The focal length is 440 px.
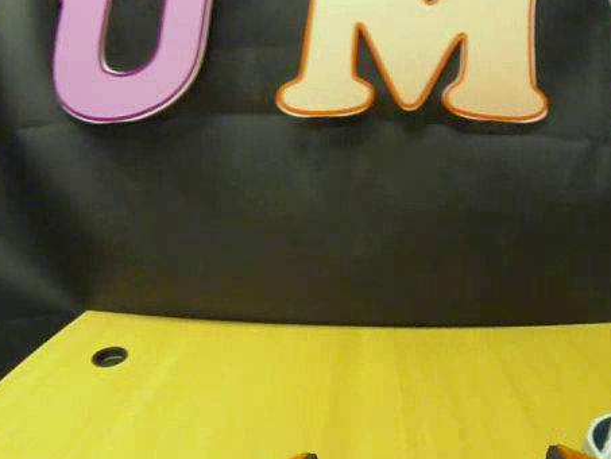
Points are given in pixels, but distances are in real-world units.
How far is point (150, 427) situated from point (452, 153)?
21.22 inches

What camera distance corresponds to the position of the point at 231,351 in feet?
1.955

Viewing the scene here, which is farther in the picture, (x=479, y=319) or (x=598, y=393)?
(x=479, y=319)

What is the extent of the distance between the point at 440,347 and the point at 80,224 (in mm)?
589

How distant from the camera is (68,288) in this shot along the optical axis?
2.151 ft

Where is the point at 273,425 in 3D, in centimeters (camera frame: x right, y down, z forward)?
(-4.9, 24.3, 43.9)

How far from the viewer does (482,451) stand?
14.26 inches

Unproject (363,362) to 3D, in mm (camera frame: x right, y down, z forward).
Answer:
(72, 203, 554)

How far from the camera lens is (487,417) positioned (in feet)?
1.361

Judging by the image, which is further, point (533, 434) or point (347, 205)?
point (347, 205)

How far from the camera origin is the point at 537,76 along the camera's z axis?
19.17 inches

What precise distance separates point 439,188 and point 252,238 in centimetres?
26.4

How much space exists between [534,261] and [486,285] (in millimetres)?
84

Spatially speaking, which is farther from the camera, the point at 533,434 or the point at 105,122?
the point at 105,122

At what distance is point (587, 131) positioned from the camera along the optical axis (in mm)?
498

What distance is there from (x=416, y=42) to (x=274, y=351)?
505 mm

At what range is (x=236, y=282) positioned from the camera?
2.034 ft

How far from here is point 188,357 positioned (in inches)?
22.93

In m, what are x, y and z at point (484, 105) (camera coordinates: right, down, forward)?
(0.220, -0.188, 0.505)

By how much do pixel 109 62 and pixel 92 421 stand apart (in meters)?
0.505

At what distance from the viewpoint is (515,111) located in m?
0.502
